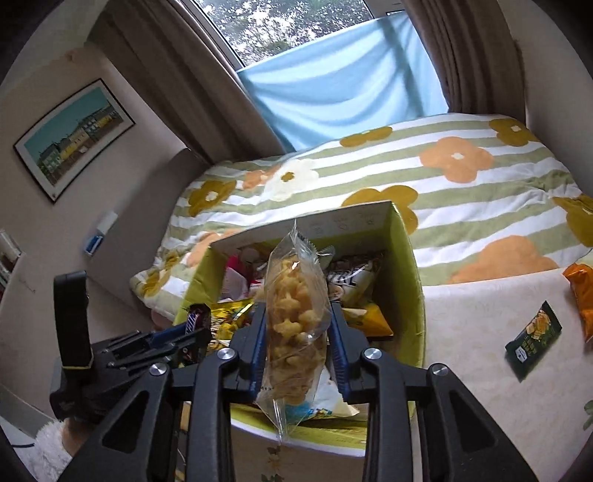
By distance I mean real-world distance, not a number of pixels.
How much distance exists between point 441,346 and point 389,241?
15.2cm

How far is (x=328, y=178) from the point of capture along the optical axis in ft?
2.94

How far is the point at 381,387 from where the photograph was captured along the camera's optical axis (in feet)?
0.20

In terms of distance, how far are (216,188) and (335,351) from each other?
4.237 feet

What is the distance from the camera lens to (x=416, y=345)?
0.15m

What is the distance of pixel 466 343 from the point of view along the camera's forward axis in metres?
0.21

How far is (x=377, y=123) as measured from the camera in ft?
3.88

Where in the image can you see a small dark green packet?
[534,339]

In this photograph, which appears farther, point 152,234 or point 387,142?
point 152,234

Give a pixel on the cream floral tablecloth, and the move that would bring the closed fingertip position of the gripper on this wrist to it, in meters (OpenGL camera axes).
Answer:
[482,326], offset (0.236, -0.057, -0.077)

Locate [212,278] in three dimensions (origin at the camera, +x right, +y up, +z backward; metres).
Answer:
(-0.143, -0.042, -0.368)

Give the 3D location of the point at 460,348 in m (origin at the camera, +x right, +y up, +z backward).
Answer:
(0.202, -0.117, -0.209)

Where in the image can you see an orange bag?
[582,293]

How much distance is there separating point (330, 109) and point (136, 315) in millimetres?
1645

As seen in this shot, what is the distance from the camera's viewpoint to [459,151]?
24.70 inches

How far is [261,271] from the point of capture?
36.1 cm

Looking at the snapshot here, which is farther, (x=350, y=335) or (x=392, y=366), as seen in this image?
(x=350, y=335)

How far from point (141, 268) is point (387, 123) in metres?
1.67

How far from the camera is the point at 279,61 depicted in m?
0.99

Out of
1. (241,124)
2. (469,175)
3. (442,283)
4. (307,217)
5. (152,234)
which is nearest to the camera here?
(307,217)
